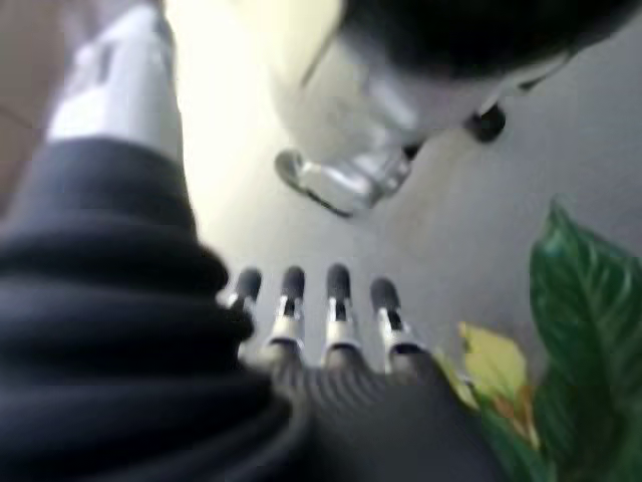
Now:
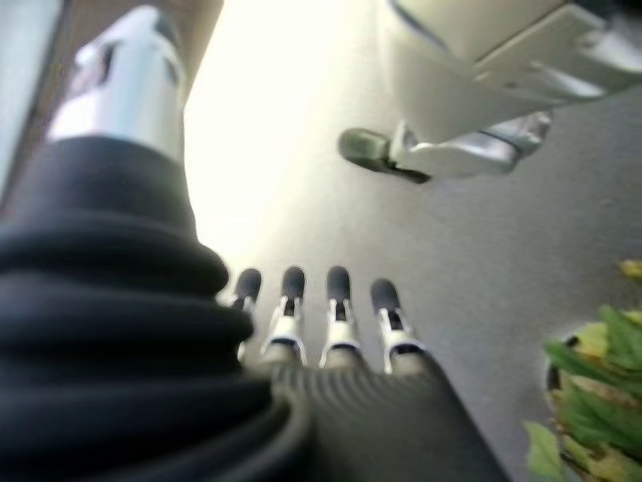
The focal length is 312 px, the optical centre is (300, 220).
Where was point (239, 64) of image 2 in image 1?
[181, 62]
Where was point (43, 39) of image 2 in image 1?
out of view
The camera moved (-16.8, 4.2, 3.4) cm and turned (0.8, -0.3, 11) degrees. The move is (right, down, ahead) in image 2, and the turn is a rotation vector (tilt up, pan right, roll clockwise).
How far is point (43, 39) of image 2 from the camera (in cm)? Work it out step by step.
Match in image 1: out of view, so can't triangulate
Estimated depth ≈ 42.3 cm
